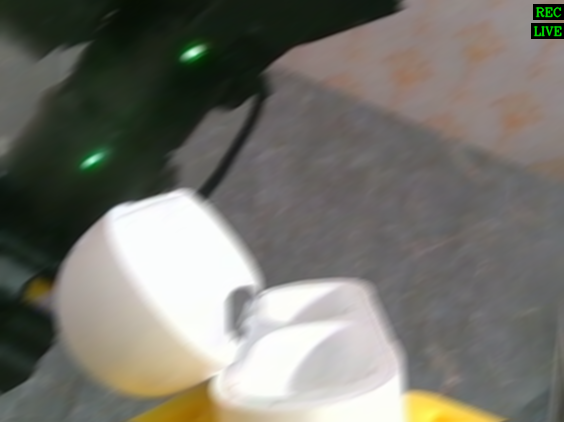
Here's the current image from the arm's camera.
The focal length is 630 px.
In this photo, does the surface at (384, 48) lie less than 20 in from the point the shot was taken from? No.
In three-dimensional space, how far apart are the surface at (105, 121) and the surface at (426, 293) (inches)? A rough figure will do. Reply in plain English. distance from the surface at (105, 121) to the surface at (426, 293) is roughly 14 in
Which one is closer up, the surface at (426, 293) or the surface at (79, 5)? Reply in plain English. Of the surface at (426, 293) and the surface at (79, 5), the camera is closer to the surface at (79, 5).
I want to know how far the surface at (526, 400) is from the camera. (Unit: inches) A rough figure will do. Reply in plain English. In camera coordinates, the surface at (526, 400) has a depth of 18 in.
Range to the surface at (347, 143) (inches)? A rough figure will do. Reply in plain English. The surface at (347, 143) lies at roughly 26 in from the camera.
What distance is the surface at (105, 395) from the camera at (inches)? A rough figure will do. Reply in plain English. The surface at (105, 395) has a depth from the camera of 16 in.
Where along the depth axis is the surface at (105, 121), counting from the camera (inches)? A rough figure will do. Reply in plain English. The surface at (105, 121) appears at a camera distance of 10 in.
